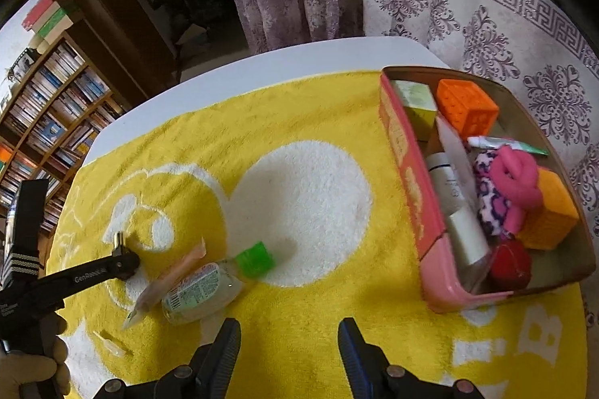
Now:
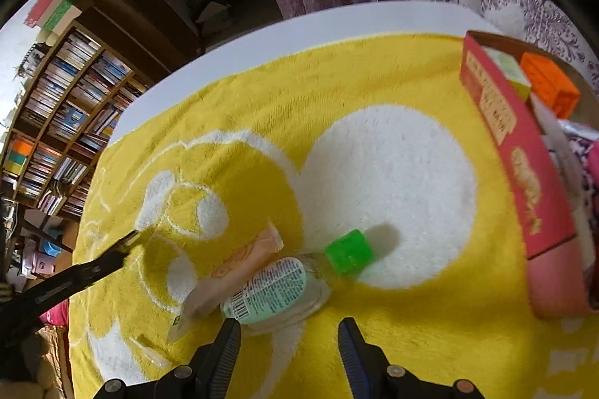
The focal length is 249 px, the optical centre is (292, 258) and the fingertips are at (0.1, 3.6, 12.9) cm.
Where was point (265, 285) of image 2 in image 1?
[192, 283]
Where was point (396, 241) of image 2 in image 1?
[295, 250]
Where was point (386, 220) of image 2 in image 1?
[288, 235]
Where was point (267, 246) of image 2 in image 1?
[195, 254]
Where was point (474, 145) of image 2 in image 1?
[376, 169]
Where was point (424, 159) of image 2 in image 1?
[327, 185]
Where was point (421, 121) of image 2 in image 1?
[331, 153]
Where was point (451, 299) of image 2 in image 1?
[339, 295]
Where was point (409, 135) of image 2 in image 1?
[318, 166]
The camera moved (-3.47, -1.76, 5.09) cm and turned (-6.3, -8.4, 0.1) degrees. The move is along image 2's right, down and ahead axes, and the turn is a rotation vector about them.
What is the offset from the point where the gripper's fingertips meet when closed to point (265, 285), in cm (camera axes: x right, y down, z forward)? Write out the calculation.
Same point in image 1: (192, 283)
Lens distortion: too large to triangulate
Depth by eye ≈ 14.5 cm
Right of the camera = (x − centre x) × depth / focal length = (265 − 292) × 14.5 / 249 = -1.6 cm
Down from the camera = (y − centre y) × depth / focal length = (285 − 258) × 14.5 / 249 = 1.6 cm
From the fingertips = (right, down, depth) − fingertips = (-1.6, 1.6, 14.5) − (0.1, 3.6, 12.9) = (-1.7, -2.0, 1.6) cm
Would closing now pinch that exact spot? no
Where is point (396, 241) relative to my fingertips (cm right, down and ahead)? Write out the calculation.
Same point in image 1: (295, 250)
Lens distortion: too large to triangulate
Depth by eye ≈ 14.9 cm
Right of the camera ≈ 6.7 cm
Down from the camera ≈ -1.1 cm
From the fingertips = (right, down, depth) − fingertips = (6.7, -1.1, 14.9) − (0.1, 3.6, 12.9) = (6.6, -4.7, 2.0) cm
Would closing now pinch that exact spot? no
